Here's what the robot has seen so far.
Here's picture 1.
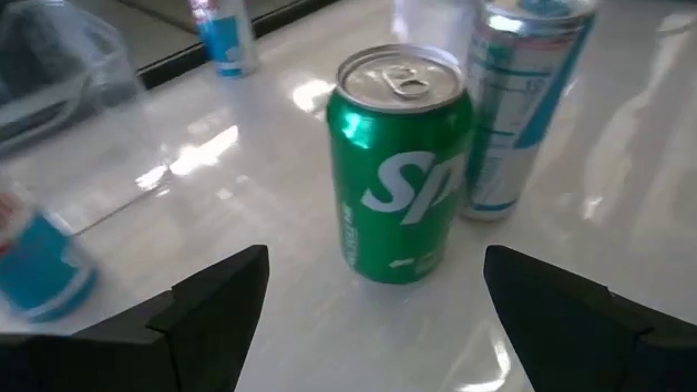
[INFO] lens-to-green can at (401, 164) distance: 0.143 meters
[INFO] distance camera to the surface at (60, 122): 0.363 meters
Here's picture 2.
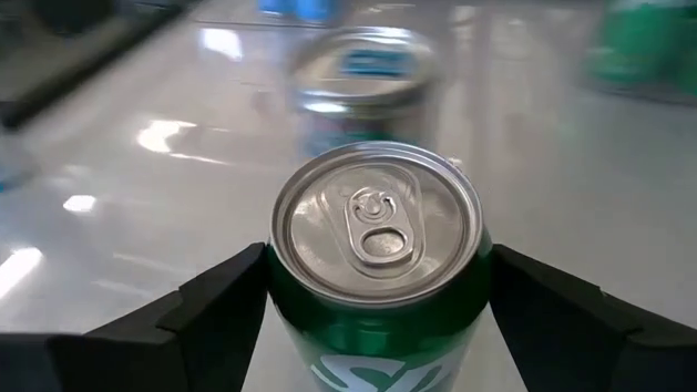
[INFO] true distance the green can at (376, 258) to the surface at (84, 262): 0.240 meters
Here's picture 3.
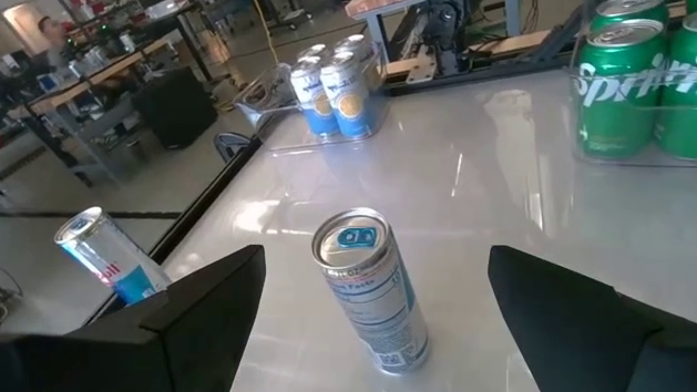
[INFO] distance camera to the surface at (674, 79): 0.303 meters
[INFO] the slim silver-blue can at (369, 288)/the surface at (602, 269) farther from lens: the surface at (602, 269)
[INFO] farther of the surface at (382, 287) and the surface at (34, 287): the surface at (34, 287)
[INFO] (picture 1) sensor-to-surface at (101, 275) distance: 0.239 meters
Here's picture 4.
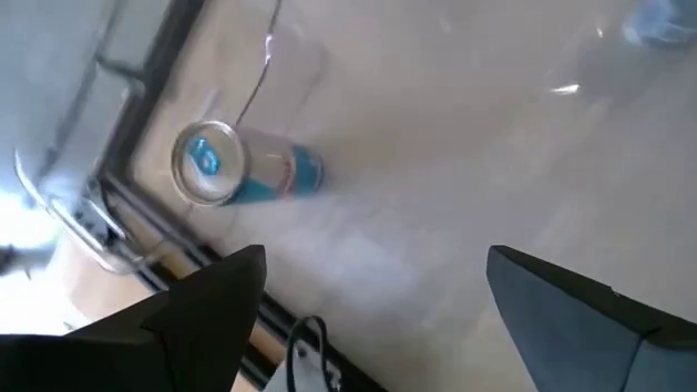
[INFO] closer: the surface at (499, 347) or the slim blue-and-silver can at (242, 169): the slim blue-and-silver can at (242, 169)
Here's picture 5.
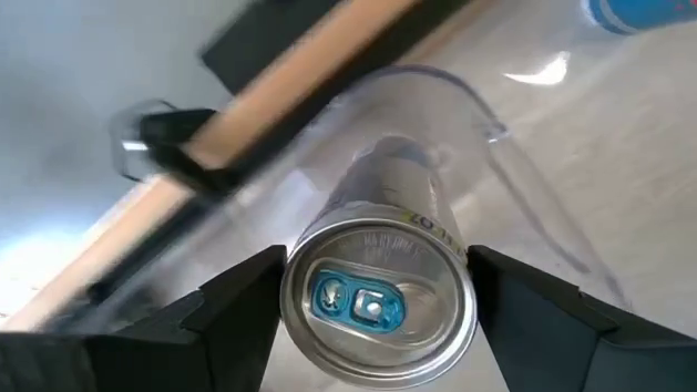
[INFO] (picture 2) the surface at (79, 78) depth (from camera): 0.414 meters
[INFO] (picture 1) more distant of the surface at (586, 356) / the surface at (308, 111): the surface at (308, 111)
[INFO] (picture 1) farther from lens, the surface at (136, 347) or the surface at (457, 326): the surface at (457, 326)
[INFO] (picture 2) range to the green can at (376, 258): 0.083 meters
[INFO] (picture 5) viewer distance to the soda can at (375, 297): 0.088 meters
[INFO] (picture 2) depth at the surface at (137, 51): 0.451 meters
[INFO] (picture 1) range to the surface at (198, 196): 0.283 meters
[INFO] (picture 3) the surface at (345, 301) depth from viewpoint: 0.226 meters
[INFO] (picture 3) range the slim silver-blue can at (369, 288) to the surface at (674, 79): 0.319 meters
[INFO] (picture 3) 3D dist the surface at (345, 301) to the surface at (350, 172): 0.326 meters
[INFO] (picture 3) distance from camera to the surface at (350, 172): 0.536 meters
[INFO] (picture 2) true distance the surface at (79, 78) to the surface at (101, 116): 0.106 meters
